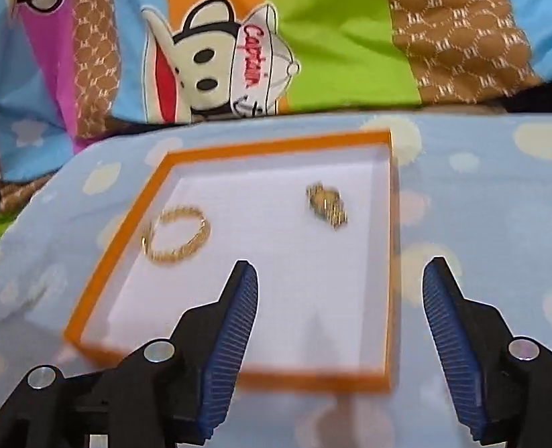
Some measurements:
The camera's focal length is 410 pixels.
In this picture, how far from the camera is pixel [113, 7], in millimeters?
~527 millimeters.

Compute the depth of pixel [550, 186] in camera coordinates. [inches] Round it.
~10 inches.

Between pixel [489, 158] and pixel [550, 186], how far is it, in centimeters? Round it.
~6 centimeters.

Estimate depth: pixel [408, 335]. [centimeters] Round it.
~22 centimeters.

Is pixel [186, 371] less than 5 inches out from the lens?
Yes.

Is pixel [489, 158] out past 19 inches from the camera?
No.

